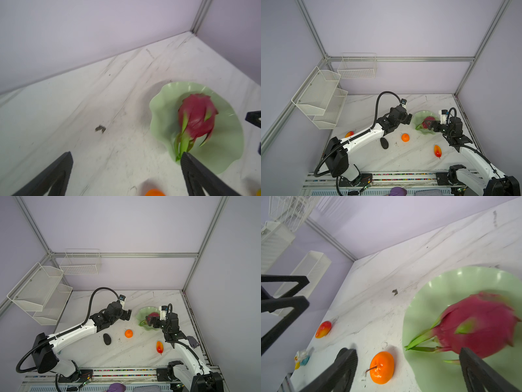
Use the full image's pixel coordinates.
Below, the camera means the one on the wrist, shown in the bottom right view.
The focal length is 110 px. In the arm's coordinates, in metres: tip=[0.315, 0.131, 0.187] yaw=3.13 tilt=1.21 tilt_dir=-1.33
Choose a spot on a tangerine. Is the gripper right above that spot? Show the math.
Tangerine: pixel (381, 367)
Where the gripper would land: (451, 367)
Error right in the picture: about -0.149 m
Error up in the picture: about 0.006 m
Picture right, in the arm's axes = (cos(yaw), sin(yaw)) = (cos(3.13), sin(3.13)) = (-1.000, 0.012)
Picture up, in the arm's axes = (-sin(yaw), cos(yaw)) = (-0.012, -1.000)
Move = error right * picture right + error up * picture up = -0.149 * (-1.000, 0.012) + 0.006 * (-0.012, -1.000) = (0.149, -0.008) m
Target = tip + move = (0.315, 0.131) + (0.149, -0.008) = (0.464, 0.123) m
Length of the move = sqrt(0.149^2 + (-0.008)^2) = 0.149 m
Lined up (within 0.02 m)? 0.149 >= 0.02, so no
